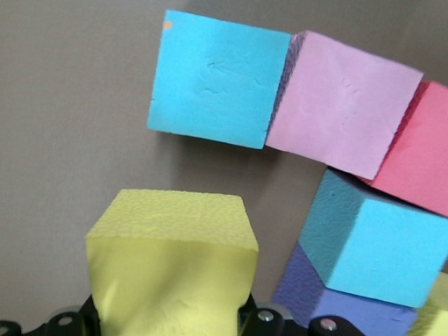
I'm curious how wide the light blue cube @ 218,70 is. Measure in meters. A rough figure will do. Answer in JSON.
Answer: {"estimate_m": 0.06}
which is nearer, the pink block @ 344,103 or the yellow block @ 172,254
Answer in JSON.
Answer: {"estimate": "yellow block"}
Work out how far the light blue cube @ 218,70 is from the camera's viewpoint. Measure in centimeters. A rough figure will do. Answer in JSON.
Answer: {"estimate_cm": 16}
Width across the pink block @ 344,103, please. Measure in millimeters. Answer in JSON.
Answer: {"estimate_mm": 63}
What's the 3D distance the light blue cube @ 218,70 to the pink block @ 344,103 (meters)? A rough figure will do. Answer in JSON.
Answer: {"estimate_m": 0.06}
